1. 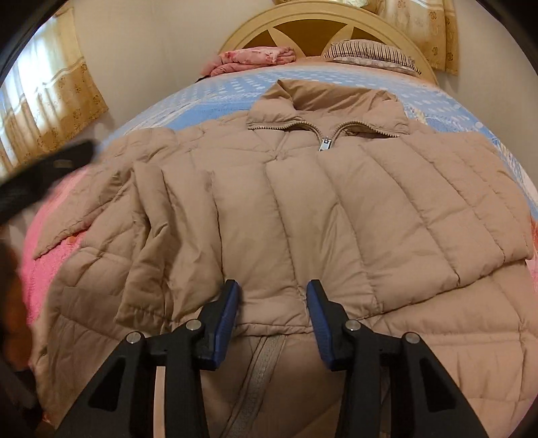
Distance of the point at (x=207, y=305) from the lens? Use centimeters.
8.7 centimetres

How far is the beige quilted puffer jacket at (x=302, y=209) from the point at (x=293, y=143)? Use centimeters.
13.5 centimetres

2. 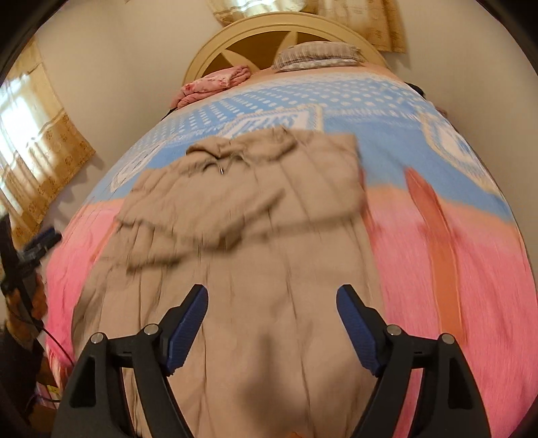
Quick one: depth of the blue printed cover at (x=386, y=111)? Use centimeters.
45.9 centimetres

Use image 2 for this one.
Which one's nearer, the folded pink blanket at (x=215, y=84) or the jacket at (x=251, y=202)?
the jacket

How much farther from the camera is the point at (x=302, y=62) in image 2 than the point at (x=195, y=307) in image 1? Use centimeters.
92.2 centimetres

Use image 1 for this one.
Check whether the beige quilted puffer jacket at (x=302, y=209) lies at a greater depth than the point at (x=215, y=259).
yes

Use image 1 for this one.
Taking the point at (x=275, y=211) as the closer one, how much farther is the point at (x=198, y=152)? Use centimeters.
9.3 centimetres

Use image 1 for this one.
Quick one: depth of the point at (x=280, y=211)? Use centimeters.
15.1 centimetres

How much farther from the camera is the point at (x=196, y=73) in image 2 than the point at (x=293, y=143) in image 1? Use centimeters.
116.6 centimetres

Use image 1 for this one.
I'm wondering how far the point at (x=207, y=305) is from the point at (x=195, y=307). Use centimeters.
2.4 centimetres

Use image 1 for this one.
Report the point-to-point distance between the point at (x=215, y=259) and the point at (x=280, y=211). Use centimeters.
5.8 centimetres

